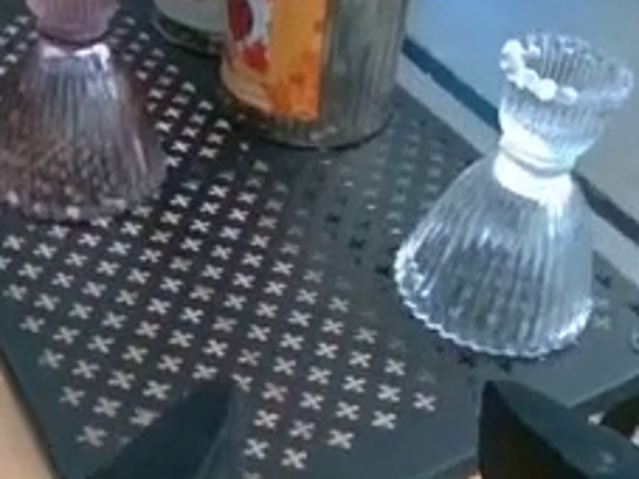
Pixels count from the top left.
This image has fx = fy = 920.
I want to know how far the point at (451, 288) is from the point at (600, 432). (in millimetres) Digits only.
212
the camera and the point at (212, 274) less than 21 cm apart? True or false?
False.
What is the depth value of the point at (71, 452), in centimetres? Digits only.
24.8
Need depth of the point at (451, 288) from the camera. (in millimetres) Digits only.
301
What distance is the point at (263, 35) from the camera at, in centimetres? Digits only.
35.2
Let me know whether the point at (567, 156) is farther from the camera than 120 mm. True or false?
True.
